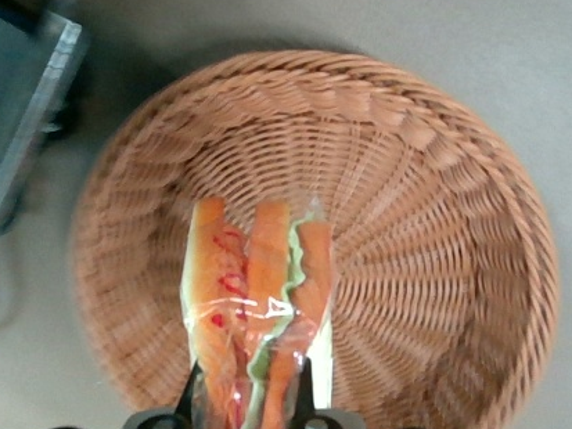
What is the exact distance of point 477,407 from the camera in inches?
13.08

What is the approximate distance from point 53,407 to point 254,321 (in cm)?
38.6

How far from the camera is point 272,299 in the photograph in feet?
0.47

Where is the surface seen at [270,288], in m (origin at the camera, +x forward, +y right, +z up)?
(0.146, -0.004, -0.020)

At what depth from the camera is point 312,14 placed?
32.4 centimetres

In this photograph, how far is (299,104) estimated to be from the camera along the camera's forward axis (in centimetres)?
31.9

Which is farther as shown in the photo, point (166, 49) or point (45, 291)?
point (45, 291)

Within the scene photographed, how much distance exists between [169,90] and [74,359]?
252mm

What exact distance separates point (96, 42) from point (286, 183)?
0.15 meters

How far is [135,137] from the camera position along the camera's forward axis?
0.30 meters

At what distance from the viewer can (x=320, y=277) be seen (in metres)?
0.15

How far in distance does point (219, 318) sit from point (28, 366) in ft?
1.21

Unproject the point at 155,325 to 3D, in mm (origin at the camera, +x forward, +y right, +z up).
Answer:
(382, -92, -79)

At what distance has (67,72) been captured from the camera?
0.28 m

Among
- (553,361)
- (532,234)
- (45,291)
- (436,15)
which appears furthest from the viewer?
(45,291)

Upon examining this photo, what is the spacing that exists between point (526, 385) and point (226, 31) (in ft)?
0.92

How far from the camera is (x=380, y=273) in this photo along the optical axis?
351 millimetres

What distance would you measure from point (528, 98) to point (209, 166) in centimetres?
20.1

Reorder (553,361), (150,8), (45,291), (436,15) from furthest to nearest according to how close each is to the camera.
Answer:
(45,291), (553,361), (150,8), (436,15)

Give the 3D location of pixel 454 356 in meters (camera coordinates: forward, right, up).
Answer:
(0.354, 0.112, -0.094)

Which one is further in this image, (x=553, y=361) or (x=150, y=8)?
(x=553, y=361)

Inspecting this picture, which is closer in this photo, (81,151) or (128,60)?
(128,60)

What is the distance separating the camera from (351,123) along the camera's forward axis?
1.074ft
